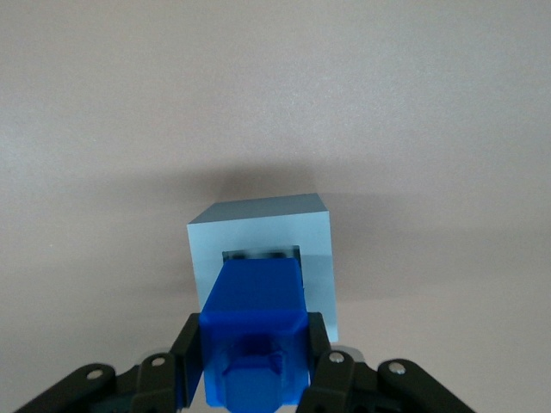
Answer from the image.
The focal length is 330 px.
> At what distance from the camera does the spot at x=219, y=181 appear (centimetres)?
28.4 centimetres
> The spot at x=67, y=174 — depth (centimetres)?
28.5 centimetres
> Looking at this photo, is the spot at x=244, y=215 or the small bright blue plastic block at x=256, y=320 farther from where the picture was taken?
The spot at x=244, y=215
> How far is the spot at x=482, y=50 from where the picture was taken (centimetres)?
25.9 centimetres
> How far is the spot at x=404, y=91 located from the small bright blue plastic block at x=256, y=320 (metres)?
0.219 metres
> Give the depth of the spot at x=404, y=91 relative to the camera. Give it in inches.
10.5 inches
